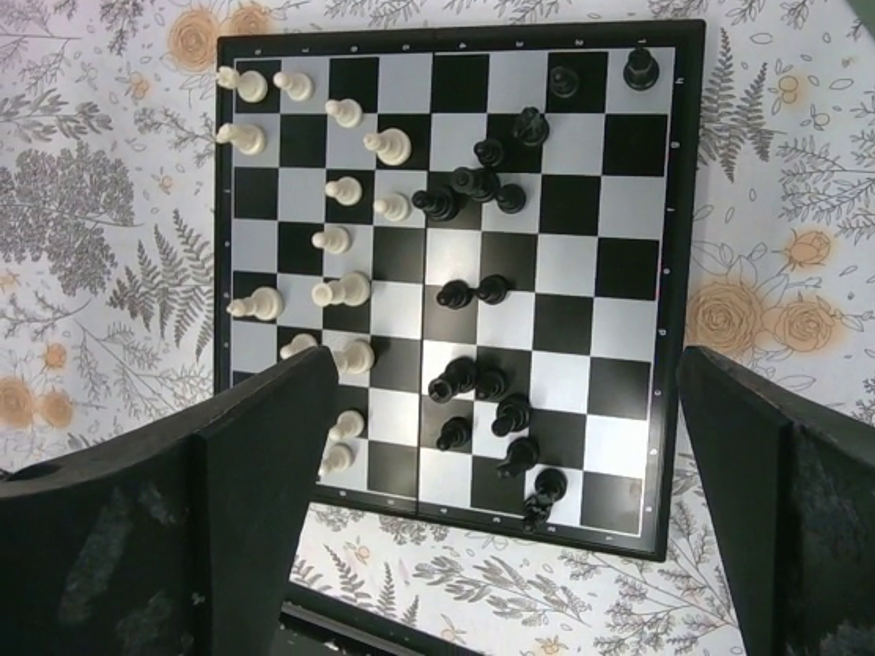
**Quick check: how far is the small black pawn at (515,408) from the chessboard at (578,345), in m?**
0.048 metres.

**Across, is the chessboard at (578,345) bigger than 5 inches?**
Yes.

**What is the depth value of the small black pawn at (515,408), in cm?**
33.0 centimetres.

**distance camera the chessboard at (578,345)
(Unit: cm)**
32.8 centimetres.

